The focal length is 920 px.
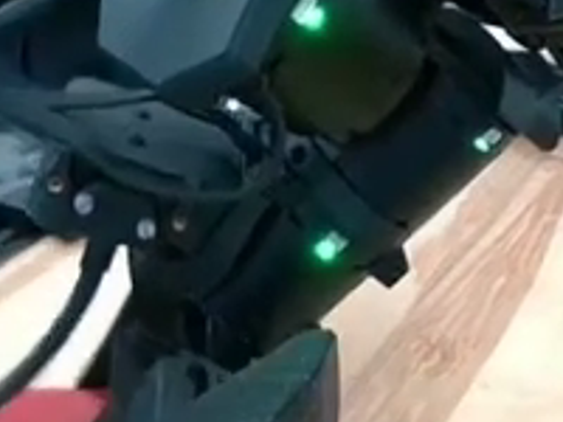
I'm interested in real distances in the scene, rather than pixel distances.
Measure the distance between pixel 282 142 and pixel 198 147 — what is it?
29 mm

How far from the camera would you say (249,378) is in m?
0.09

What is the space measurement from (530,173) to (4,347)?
0.31 m

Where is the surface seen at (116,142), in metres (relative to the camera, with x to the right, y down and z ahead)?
(-0.046, -0.020, 0.278)

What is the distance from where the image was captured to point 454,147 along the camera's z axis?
0.910ft

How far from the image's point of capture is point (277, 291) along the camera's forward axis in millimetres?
297

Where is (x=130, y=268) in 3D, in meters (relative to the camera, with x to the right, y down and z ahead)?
(-0.046, 0.018, 0.304)

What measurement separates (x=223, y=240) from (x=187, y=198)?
23 millimetres

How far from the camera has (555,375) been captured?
395 mm

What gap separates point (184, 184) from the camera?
277 millimetres

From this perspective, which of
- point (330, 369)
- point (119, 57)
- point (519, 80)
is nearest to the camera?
point (330, 369)

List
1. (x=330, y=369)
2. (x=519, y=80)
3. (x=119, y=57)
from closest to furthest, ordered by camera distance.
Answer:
(x=330, y=369), (x=119, y=57), (x=519, y=80)

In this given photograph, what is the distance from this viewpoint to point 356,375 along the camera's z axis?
40.0cm

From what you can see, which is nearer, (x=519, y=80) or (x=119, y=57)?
(x=119, y=57)

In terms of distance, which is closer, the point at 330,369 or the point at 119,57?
the point at 330,369

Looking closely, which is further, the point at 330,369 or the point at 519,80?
the point at 519,80

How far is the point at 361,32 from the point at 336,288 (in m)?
0.09

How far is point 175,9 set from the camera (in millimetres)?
233

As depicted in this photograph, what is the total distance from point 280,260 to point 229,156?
0.119 feet

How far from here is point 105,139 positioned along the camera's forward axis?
277 mm

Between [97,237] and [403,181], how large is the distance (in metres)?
0.09

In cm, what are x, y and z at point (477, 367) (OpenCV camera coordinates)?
(8.8, 7.0, 40.3)

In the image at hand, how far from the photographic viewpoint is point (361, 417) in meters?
0.38
